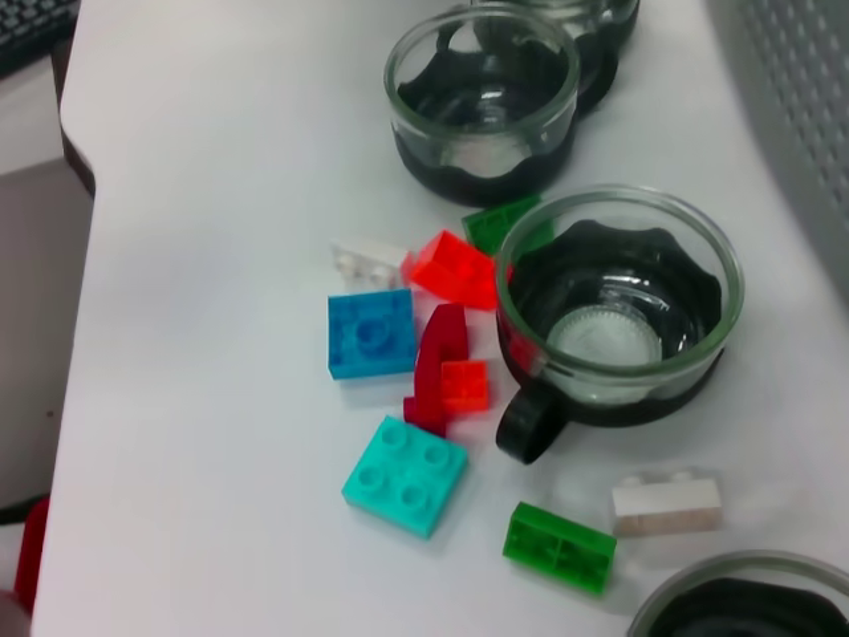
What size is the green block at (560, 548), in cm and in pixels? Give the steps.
Physical span ~ 3.2 cm
Edges: (508, 528), (611, 568)
Span in pixels = sqrt((611 - 508)**2 + (568 - 528)**2) = 110 px
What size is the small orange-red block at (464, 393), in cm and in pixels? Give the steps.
Physical span ~ 1.8 cm
Edges: (462, 361), (466, 411)
Span in pixels = sqrt((466 - 462)**2 + (411 - 361)**2) = 50 px
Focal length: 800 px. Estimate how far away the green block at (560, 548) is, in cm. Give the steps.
Distance = focal length * physical span / span in pixels = 800 * 3.2 / 110 = 23.3 cm
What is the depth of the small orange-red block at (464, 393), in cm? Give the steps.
Distance = focal length * physical span / span in pixels = 800 * 1.8 / 50 = 28.8 cm
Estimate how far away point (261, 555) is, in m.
0.26
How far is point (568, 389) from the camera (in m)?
0.24
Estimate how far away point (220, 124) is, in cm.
37.9
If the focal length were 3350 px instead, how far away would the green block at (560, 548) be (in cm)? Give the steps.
Distance = focal length * physical span / span in pixels = 3350 * 3.2 / 110 = 97.5 cm
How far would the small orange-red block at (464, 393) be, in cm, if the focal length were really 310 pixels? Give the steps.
Distance = focal length * physical span / span in pixels = 310 * 1.8 / 50 = 11.2 cm
